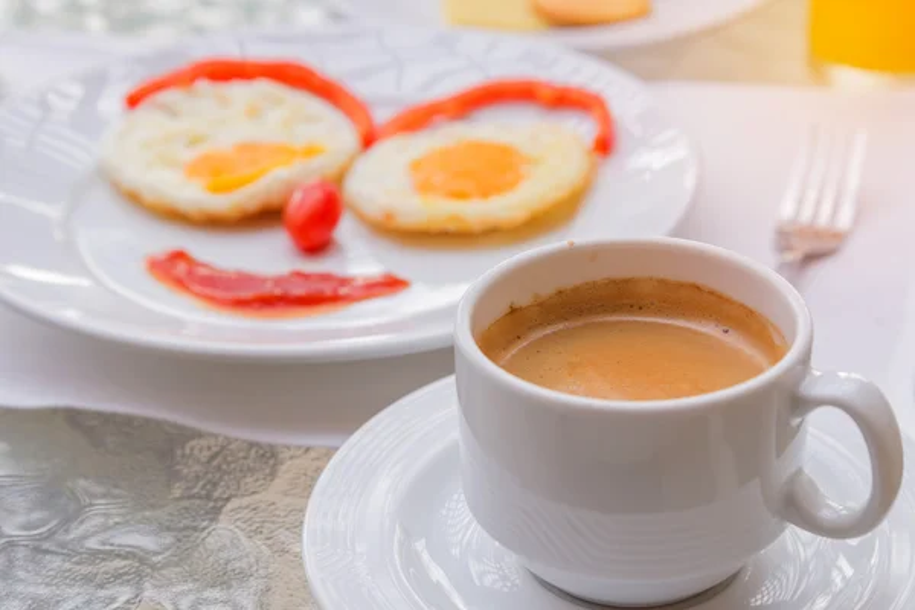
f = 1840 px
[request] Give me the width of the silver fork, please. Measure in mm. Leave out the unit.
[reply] 24
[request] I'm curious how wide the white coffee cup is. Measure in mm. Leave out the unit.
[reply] 84
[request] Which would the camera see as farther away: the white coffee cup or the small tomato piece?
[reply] small tomato piece
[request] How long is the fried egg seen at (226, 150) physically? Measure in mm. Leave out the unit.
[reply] 95
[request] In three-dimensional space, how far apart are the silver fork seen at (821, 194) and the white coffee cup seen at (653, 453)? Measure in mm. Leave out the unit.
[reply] 232
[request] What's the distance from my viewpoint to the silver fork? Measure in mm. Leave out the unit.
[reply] 620
